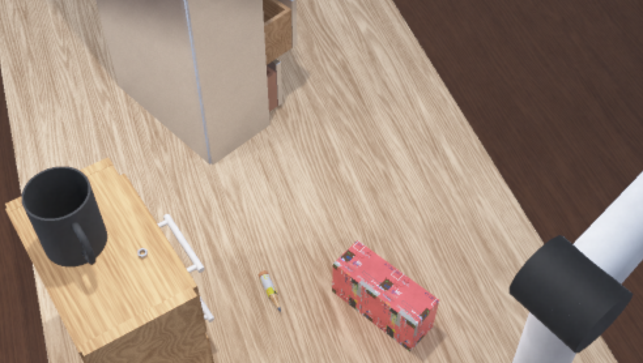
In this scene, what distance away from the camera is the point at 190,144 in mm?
1656

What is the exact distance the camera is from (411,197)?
5.232ft

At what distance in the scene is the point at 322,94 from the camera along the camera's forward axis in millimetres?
1765

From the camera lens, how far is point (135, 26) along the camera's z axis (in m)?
1.518

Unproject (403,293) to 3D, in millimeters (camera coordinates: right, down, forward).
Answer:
(136, 186, 1353)

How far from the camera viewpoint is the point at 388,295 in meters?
1.349

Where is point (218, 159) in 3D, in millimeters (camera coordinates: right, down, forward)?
(-208, -44, 1644)

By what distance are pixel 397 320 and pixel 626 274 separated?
0.509m

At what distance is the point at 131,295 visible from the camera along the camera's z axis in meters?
1.079

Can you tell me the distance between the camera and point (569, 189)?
8.054 ft

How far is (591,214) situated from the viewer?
239.9 cm

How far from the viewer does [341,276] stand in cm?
139.5

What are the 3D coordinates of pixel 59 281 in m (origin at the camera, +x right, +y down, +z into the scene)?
(-0.355, 0.135, 1.091)
